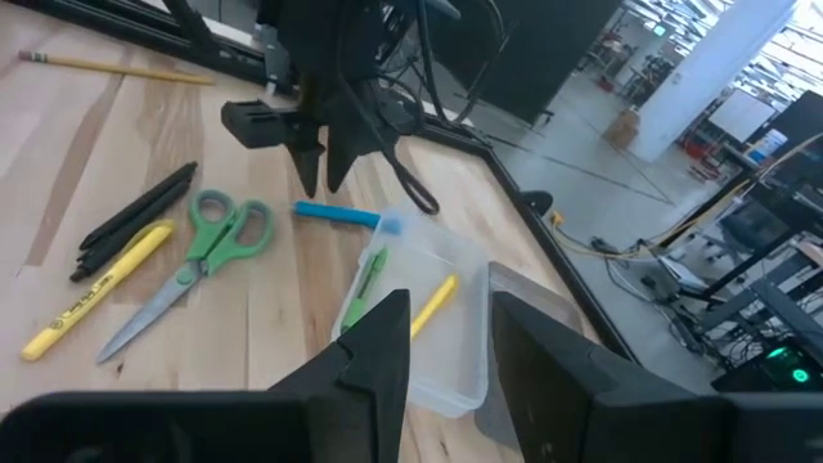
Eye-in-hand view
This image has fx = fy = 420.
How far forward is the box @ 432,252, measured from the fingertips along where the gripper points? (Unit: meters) 0.361 m.
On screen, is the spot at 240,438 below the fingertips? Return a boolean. True.
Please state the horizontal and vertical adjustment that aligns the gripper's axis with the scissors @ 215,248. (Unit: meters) Left: 0.177 m / down: 0.079 m.
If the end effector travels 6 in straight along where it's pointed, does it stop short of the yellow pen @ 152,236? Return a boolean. True
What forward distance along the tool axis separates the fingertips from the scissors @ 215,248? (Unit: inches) 8.9 in.
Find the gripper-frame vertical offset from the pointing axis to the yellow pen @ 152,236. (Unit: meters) Down: 0.060 m.
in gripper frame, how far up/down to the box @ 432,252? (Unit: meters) Down: 0.139 m.
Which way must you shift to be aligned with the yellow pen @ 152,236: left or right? Left.
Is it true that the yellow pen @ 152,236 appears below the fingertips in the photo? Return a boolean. False.
